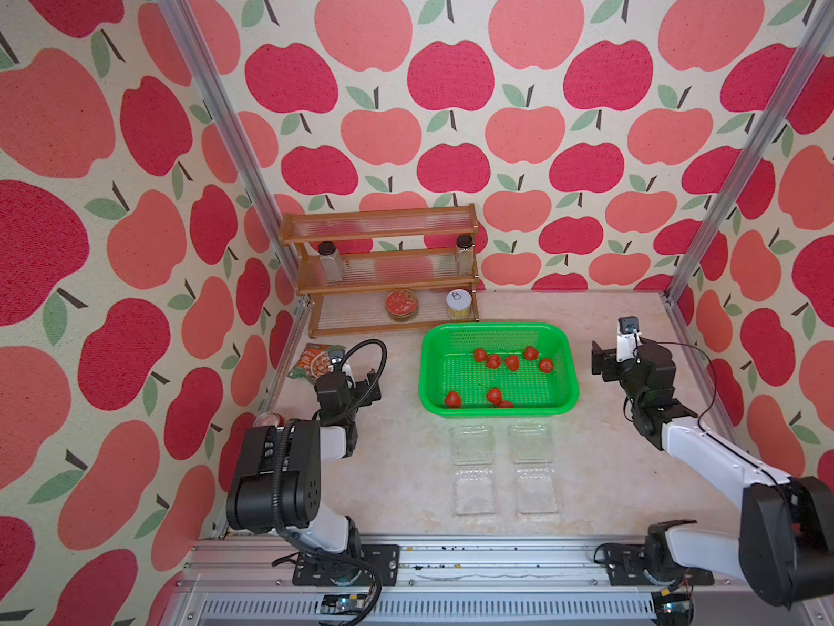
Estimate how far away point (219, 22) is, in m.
0.732
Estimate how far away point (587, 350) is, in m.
1.103
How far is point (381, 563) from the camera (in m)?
0.757
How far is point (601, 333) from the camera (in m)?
1.132
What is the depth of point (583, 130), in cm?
90.4
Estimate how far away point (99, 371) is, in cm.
57.1
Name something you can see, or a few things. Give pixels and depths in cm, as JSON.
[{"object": "red gold round tin", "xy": [401, 304], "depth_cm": 113.8}, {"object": "spice jar on shelf", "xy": [465, 249], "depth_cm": 100.2}, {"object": "left spice jar", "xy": [328, 252], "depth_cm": 98.3}, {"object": "wooden shelf rack", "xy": [360, 271], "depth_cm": 116.8}]
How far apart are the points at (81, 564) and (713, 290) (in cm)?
142.2
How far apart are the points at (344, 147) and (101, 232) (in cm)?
52.1
